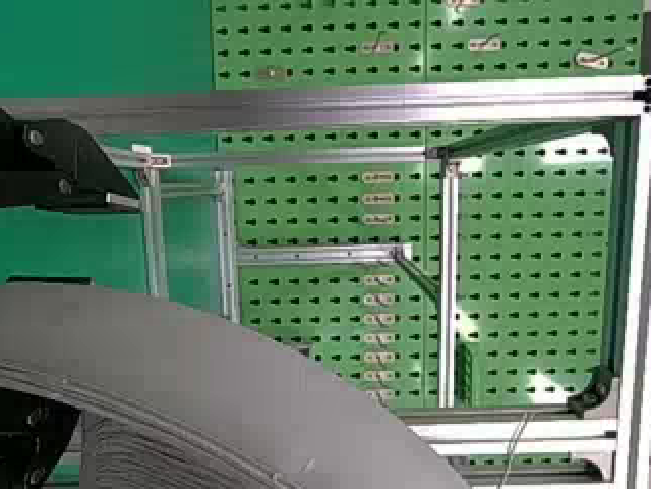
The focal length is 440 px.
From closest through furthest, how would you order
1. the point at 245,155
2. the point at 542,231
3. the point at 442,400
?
the point at 442,400
the point at 245,155
the point at 542,231

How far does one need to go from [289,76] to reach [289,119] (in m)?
0.870

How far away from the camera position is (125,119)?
24.7 centimetres

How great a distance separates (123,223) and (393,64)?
2.468 ft

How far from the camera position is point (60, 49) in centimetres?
45.9

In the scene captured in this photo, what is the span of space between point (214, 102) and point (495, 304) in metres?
1.011

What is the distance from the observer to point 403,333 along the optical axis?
3.620ft

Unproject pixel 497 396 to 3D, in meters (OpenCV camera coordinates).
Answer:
(0.437, 0.386, 1.122)

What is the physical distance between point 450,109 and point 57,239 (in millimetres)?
404

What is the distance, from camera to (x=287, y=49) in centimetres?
104.1

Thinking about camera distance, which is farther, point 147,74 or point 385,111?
point 147,74

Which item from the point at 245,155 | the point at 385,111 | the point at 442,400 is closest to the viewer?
the point at 385,111

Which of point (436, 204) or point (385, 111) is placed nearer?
point (385, 111)

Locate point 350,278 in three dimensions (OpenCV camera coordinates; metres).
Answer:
(0.062, 0.083, 1.090)

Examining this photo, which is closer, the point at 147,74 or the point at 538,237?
the point at 147,74

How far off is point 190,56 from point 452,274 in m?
0.670

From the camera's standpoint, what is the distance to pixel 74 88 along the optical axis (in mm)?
477

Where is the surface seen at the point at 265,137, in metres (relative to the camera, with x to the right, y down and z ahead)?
(-0.145, -0.258, 1.059)

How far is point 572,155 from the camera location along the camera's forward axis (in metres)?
1.068

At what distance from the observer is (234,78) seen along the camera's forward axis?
1.044 meters

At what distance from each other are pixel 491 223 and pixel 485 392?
430 mm

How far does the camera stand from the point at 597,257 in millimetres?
1090

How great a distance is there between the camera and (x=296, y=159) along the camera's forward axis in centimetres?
80.0
